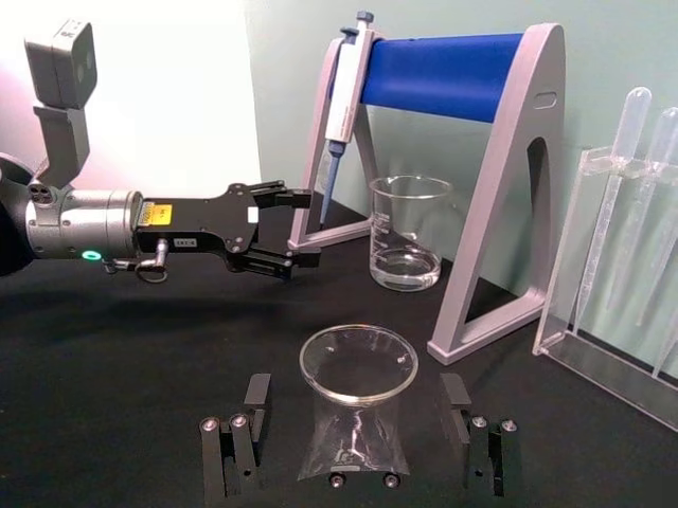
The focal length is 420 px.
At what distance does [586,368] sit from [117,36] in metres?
0.98

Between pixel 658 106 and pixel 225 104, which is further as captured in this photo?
pixel 225 104

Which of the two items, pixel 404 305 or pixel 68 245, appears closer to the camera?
pixel 68 245

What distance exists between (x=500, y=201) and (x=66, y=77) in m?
0.31

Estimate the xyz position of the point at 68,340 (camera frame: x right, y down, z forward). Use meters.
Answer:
(-0.265, 0.085, 0.408)

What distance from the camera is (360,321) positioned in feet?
1.42

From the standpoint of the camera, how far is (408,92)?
41.2cm

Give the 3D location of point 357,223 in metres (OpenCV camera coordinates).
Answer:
(0.033, -0.047, 0.650)

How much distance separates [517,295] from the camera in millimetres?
486

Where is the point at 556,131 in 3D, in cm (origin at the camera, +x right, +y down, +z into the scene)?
(17.9, -10.0, 33.7)

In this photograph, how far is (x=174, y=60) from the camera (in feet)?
2.95

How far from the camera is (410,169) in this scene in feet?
1.94

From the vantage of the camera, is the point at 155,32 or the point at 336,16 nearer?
the point at 336,16

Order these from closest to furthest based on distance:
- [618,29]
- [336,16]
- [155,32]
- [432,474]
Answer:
[432,474]
[618,29]
[336,16]
[155,32]

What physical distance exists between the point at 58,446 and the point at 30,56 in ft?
0.84

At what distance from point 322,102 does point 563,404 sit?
405mm

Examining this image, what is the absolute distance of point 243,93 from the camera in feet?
3.25

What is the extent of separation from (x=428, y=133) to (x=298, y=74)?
37.0 centimetres

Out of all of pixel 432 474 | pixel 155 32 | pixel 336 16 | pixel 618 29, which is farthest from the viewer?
pixel 155 32

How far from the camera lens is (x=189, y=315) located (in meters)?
0.44

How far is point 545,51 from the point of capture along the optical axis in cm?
29.5

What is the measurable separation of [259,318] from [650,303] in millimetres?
364

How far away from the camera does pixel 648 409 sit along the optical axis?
31.8cm
